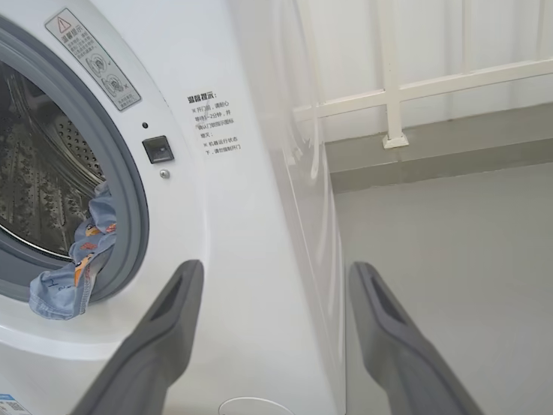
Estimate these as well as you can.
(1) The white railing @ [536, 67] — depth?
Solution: Around 897 millimeters
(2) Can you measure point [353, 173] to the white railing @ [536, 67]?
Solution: Around 508 millimeters
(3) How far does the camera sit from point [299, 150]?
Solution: Around 394 millimeters
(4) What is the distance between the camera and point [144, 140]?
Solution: Around 306 millimeters
